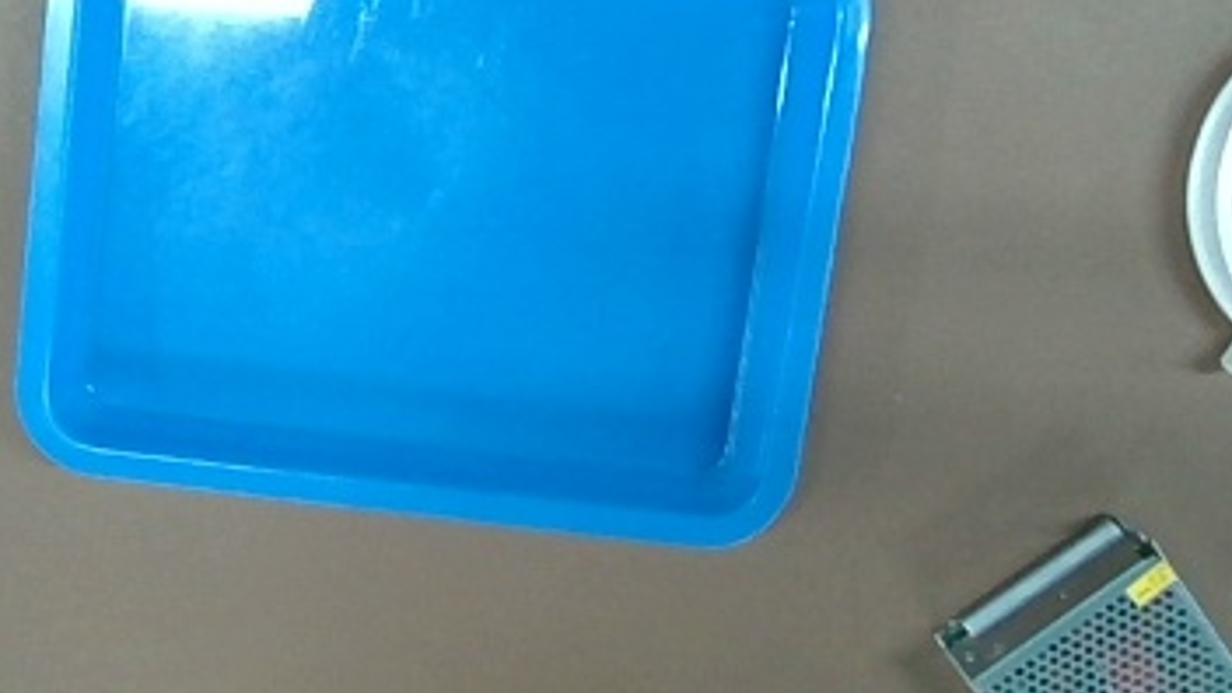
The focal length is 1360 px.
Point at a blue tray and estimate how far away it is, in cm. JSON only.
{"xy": [439, 183], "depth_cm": 59.0}
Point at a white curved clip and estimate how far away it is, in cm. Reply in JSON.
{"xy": [1209, 159], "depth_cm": 58.5}
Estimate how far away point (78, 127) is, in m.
0.57
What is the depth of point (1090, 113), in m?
0.59
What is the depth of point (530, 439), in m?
0.61
